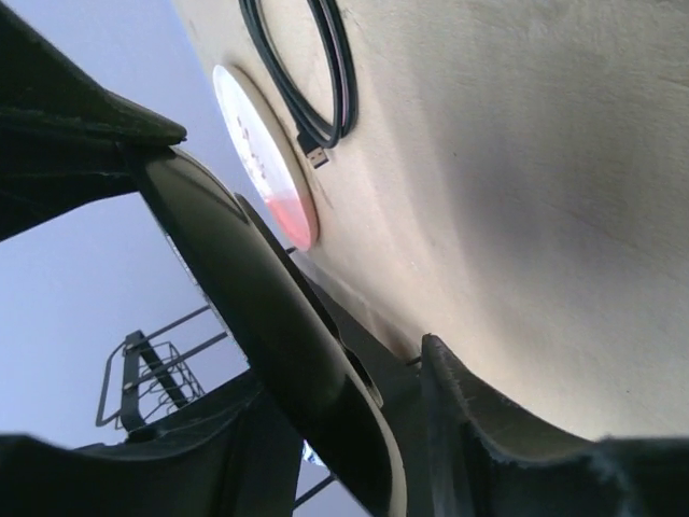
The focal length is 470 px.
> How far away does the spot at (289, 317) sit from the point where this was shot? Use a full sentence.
The estimated depth of the spot at (289, 317) from the camera is 9.5 cm.
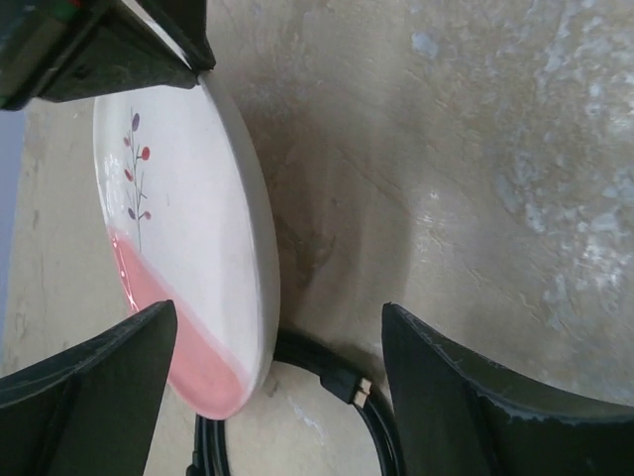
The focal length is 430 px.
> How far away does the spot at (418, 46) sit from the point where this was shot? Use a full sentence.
The estimated depth of the spot at (418, 46) from the camera is 18.9 cm.
